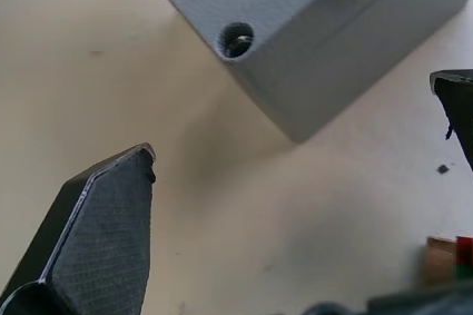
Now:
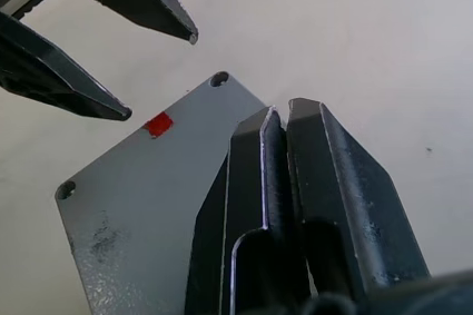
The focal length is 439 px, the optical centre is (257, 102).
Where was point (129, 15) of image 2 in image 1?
out of view
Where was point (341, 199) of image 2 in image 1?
on the gripper
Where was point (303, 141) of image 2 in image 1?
on the gripper
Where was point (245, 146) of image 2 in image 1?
on the gripper
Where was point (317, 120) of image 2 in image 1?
on the gripper
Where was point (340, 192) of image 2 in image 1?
on the gripper
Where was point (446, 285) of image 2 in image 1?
on the gripper
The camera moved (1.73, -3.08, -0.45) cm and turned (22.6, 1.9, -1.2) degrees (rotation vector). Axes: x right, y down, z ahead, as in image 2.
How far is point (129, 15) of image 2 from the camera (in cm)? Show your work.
Same point in image 1: out of view, so can't triangulate
Depth by eye ≈ 18.4 cm
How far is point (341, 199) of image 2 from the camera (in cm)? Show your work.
Same point in image 1: it moves with the camera, so can't triangulate
Depth by eye ≈ 6.3 cm
